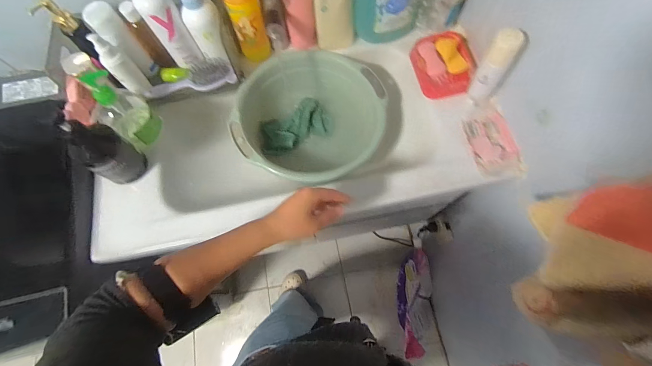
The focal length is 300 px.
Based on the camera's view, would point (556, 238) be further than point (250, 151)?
No

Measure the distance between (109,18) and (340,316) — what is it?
3.829 ft

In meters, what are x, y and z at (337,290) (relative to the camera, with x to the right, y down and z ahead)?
(0.046, 0.449, 1.254)

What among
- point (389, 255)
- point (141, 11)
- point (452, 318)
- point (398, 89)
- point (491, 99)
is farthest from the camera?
point (389, 255)

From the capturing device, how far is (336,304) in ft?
4.08

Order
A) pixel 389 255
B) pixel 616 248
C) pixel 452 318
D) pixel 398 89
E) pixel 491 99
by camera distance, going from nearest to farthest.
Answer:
pixel 616 248 → pixel 491 99 → pixel 398 89 → pixel 452 318 → pixel 389 255

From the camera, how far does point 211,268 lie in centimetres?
35.0

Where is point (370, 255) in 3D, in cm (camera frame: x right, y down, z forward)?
(18.3, 29.7, 123.6)

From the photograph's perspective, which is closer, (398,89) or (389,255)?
(398,89)

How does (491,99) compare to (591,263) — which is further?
(491,99)

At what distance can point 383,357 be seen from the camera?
1.012ft

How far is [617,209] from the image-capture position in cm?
30.1

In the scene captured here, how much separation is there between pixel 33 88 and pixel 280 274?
0.97 metres

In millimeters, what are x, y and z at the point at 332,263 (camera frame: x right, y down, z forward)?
(26, 341, 1267)

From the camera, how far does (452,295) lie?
3.410ft

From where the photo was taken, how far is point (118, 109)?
53.1 cm

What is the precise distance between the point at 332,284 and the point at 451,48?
3.224ft

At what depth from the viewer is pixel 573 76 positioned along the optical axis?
0.43 meters

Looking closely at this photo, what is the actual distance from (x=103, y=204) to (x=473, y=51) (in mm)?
778

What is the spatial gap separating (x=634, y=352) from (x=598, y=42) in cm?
38.4

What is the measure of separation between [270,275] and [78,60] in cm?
97.0

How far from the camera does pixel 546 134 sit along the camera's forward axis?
1.579 feet

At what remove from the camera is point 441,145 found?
584 mm
